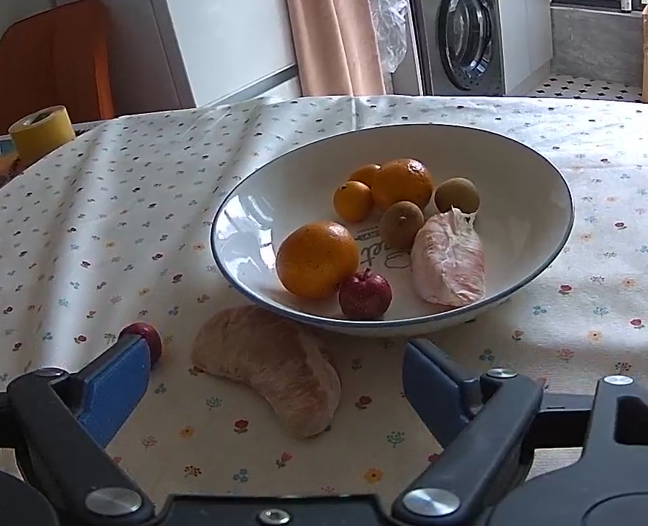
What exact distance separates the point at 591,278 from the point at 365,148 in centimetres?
18.7

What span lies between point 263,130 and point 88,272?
224 mm

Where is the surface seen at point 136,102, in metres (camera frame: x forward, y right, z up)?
(1.202, -0.448, 0.381)

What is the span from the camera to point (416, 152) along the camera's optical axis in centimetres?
37.6

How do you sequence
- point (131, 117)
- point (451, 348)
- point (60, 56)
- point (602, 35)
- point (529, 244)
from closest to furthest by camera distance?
1. point (451, 348)
2. point (529, 244)
3. point (131, 117)
4. point (60, 56)
5. point (602, 35)

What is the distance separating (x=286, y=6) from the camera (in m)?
1.219

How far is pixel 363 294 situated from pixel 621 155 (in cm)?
25.6

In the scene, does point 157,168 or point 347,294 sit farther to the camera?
point 157,168

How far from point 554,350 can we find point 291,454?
0.131m

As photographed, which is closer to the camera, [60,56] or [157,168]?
[157,168]

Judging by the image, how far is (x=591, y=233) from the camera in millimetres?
308

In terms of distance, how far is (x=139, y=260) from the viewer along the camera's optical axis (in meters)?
0.370

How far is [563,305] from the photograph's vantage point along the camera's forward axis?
26.4 centimetres

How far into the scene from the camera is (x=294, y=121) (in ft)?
1.743

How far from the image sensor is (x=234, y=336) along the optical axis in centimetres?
26.8

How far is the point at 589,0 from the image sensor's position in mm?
2313

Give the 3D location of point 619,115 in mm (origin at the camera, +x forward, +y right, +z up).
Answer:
(438, 278, 129)

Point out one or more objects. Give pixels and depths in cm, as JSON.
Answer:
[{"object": "bowl", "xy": [540, 260], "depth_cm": 24.9}, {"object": "peeled pomelo segment", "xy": [273, 378], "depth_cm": 24.6}]
